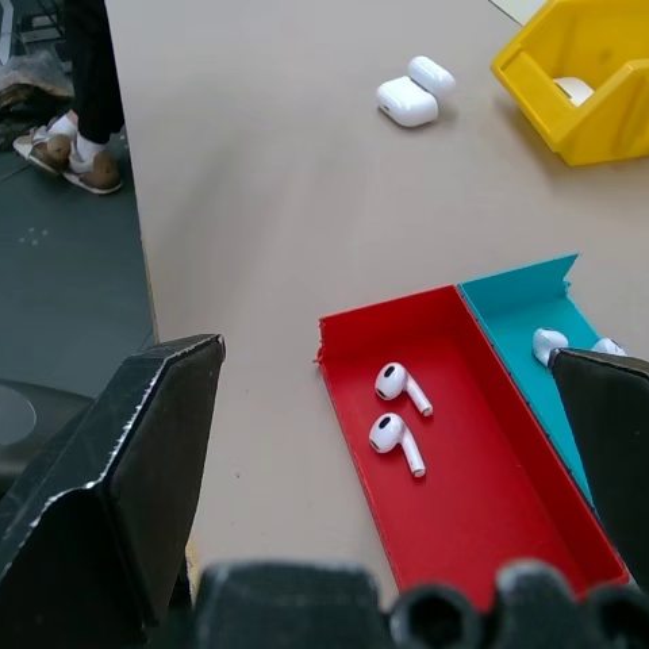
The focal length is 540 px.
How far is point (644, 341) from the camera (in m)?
0.284
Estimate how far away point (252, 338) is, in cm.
28.8
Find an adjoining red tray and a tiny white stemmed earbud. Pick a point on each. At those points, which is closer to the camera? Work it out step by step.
Adjoining red tray: at (498, 500), depth ≈ 22.9 cm
Tiny white stemmed earbud: at (545, 338), depth ≈ 27.1 cm
Compare the depths: 22.9 < 27.1
Answer: adjoining red tray
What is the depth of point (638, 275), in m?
0.315
